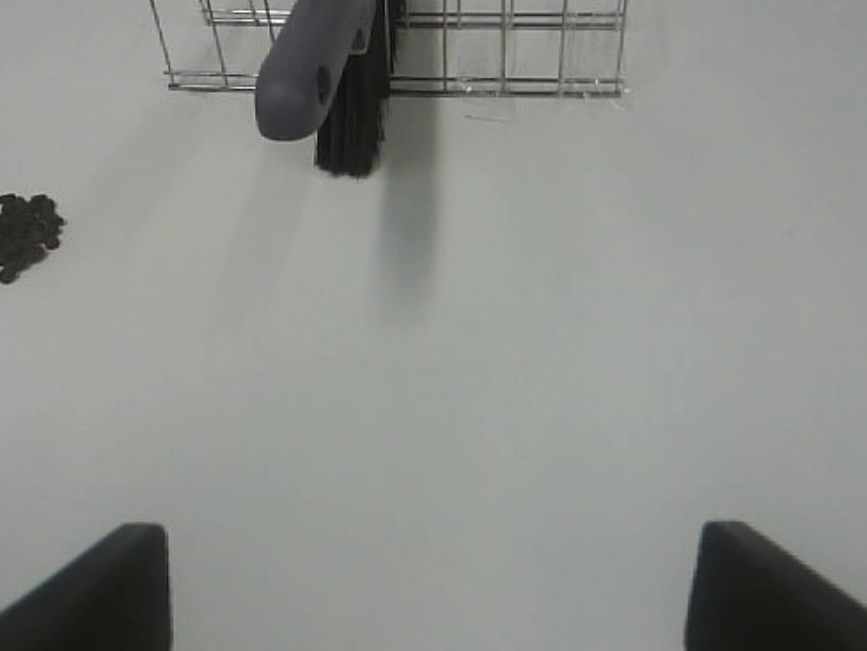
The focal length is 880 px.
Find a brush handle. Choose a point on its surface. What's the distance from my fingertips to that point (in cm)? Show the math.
Where the fingertips would meet: pixel (430, 584), depth ≈ 12.0 cm
Brush handle: pixel (325, 31), depth ≈ 35.0 cm
Forward = object depth − fingertip depth = 35.0 − 12.0 = 23.0 cm
Right of the fingertips ≈ -4.1 cm
Down from the fingertips ≈ -15.8 cm
Total distance = √(forward² + right² + down²) = √(23.0² + (-4.1)² + (-15.8)²) = 28.2 cm
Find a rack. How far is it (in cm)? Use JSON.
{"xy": [497, 29], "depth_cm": 61.6}
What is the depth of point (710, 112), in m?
0.55
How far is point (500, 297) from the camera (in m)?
0.46
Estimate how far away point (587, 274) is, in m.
0.47
